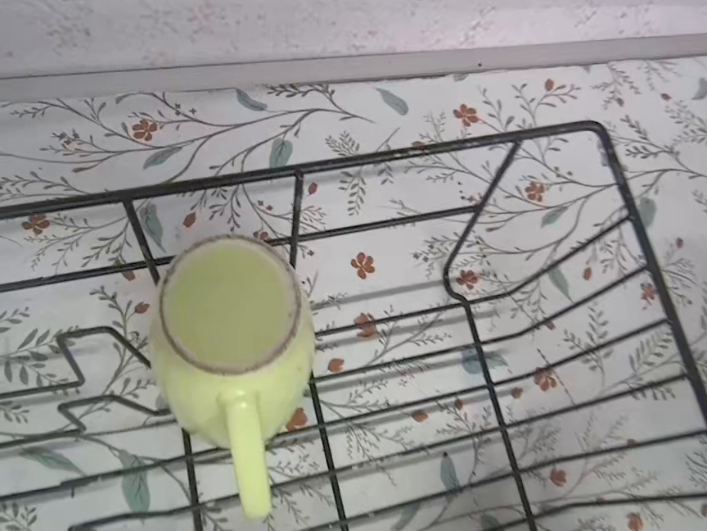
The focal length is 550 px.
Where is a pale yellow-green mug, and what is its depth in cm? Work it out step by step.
Location: (233, 325)
Endpoints: (152, 357), (303, 389)
Size in pixels = sqrt((303 - 152)^2 + (389 - 357)^2) = 154 px
Real size ≈ 6.4 cm
Depth = focal length * real size / size in pixels = 550 * 6.4 / 154 = 22.9 cm
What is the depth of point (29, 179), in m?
0.360
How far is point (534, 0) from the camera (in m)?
0.445
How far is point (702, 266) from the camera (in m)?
0.418
